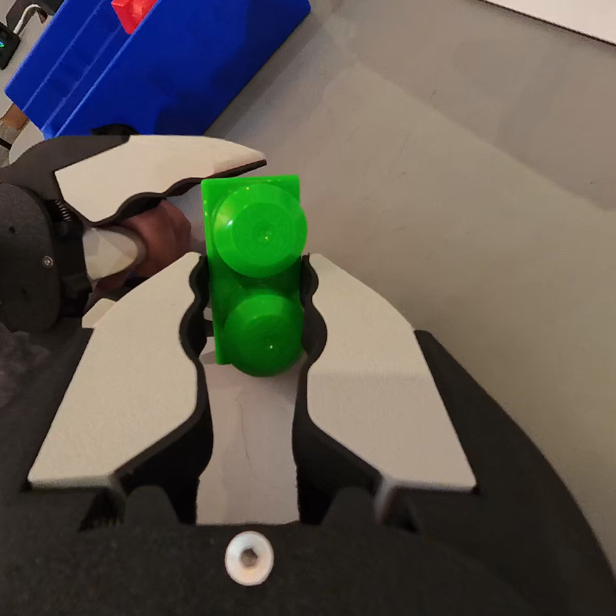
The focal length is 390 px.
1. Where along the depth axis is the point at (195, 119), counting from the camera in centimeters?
33.3cm
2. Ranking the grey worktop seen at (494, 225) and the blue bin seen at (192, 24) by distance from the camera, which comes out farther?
the blue bin
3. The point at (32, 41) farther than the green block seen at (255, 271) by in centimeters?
53.3cm
